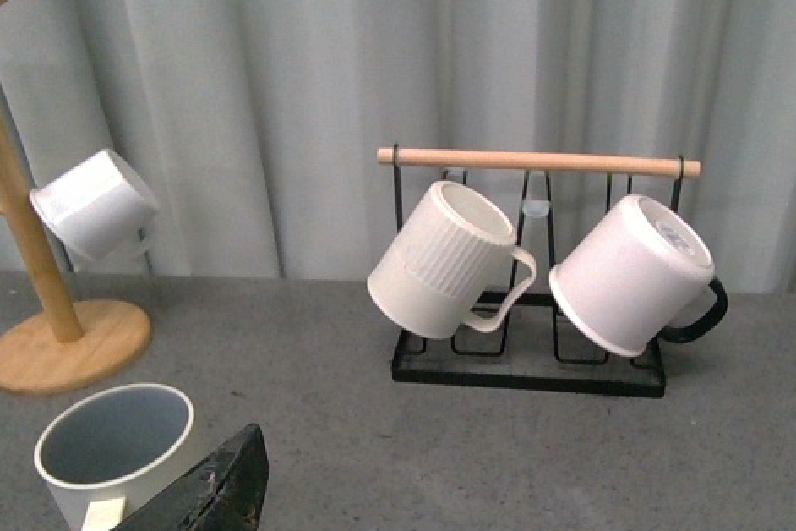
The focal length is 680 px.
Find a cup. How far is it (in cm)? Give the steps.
Position in the image: (430, 279)
Edge pixels: (414, 333), (498, 208)
Size in pixels = √((498 − 414)² + (333 − 208)²) = 151 px
True size ≈ 11.5 cm
Distance from the camera = focal length × true size / size in pixels = 680 × 11.5 / 151 = 51.8 cm
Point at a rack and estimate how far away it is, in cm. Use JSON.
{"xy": [509, 359], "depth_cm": 58.5}
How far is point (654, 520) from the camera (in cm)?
43.9
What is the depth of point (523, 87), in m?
0.597
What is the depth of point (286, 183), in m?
0.673
